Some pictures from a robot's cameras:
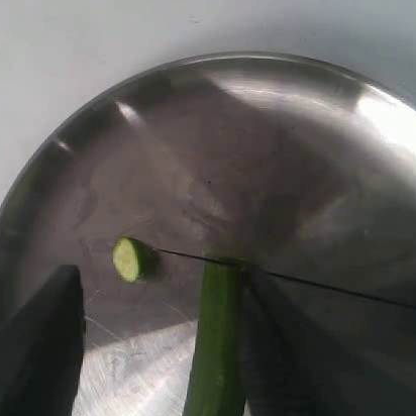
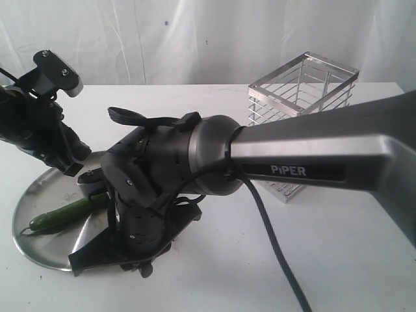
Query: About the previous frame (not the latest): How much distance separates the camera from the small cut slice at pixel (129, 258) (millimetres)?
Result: That's 246 mm.
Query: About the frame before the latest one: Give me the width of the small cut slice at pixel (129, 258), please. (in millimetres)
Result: About 22 mm.
